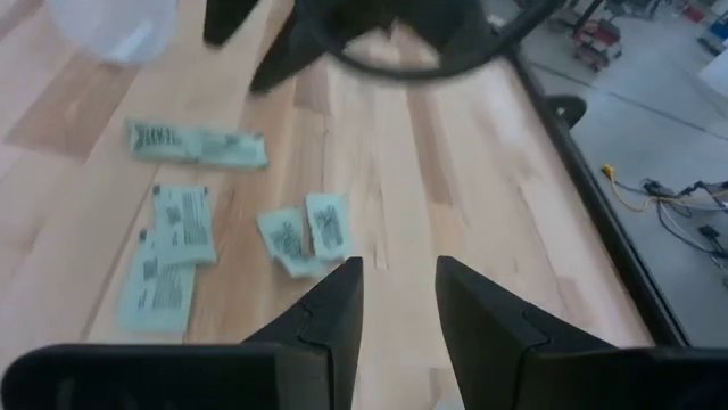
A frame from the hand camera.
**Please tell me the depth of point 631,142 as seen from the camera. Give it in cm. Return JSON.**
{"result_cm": 290.9}

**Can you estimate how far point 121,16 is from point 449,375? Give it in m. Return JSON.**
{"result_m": 0.352}

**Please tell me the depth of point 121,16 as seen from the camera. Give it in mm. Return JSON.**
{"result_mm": 274}

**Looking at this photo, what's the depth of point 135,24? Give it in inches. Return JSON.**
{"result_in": 11.2}

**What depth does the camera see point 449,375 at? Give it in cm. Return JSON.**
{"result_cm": 24.7}

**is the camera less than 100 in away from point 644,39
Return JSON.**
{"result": false}

